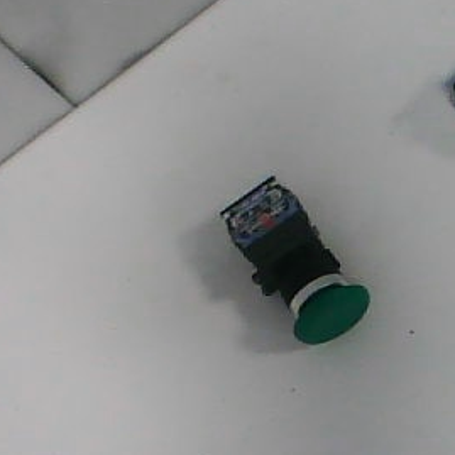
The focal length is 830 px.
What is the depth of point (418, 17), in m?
0.424
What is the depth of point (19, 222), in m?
0.479
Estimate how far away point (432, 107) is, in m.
0.406
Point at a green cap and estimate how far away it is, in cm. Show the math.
Position in the image: (334, 308)
Endpoints: (294, 333), (365, 291)
Apparent size = √((365 − 294)² + (333 − 291)²) = 82 px
Actual size ≈ 3.7 cm
Distance from the camera = focal length × actual size ÷ apparent size = 830 × 3.7 ÷ 82 = 37.5 cm
